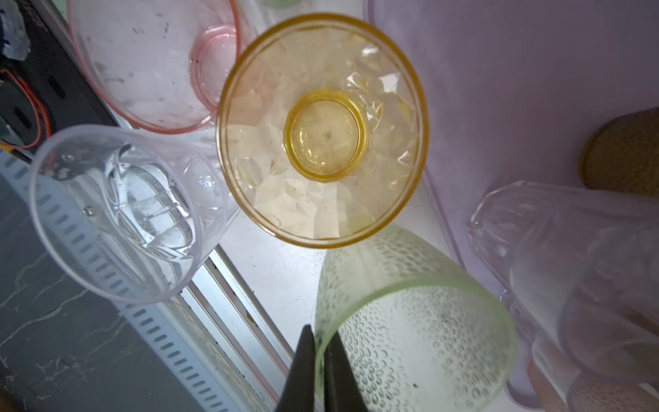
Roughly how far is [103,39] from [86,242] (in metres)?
0.185

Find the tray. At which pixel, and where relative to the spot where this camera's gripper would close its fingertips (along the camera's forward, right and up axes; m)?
[517,89], offset (0.063, 0.136, 0.125)

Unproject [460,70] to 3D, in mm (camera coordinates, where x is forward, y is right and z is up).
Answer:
(157, 97, 86)

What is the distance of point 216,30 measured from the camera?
159 mm

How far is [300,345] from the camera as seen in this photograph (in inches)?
3.05

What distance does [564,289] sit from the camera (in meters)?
0.102

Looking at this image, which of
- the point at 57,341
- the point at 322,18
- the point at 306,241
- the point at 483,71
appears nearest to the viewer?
the point at 322,18

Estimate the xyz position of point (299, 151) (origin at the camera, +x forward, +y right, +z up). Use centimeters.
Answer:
(17.4, -1.5, 3.8)

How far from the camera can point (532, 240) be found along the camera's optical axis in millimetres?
125

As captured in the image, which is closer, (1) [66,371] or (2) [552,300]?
(2) [552,300]

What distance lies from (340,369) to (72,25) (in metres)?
0.160

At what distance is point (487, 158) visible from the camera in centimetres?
17.1

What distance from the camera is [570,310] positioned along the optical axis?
100mm

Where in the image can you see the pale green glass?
(410,339)

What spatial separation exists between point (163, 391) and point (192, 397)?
0.034 metres

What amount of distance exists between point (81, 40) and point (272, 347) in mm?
251

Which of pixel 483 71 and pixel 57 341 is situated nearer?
pixel 483 71

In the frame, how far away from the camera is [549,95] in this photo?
0.517 ft

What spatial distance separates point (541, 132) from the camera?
164 mm
